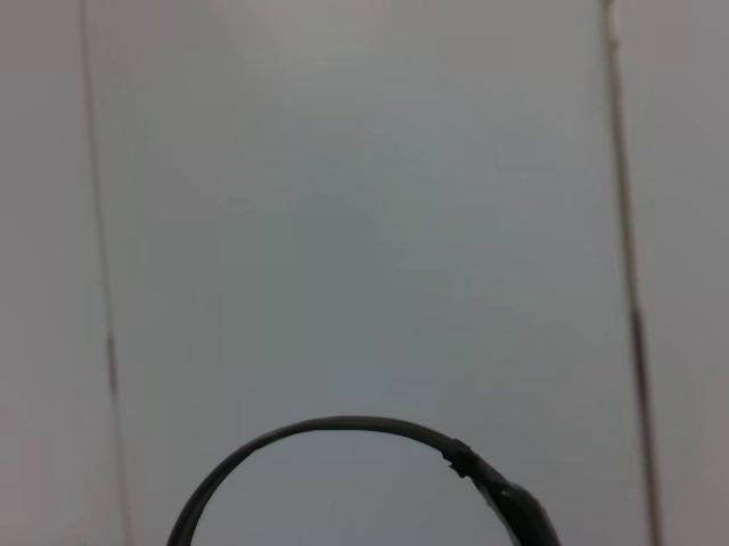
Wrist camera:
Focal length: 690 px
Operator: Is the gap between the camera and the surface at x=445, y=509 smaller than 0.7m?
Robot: Yes.
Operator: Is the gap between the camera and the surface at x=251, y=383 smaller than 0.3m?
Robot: No.
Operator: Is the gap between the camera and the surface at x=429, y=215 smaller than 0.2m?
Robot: No.
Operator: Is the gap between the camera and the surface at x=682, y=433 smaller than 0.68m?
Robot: Yes.
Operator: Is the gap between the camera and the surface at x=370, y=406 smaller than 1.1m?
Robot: Yes.
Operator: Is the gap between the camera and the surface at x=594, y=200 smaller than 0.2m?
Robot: No.
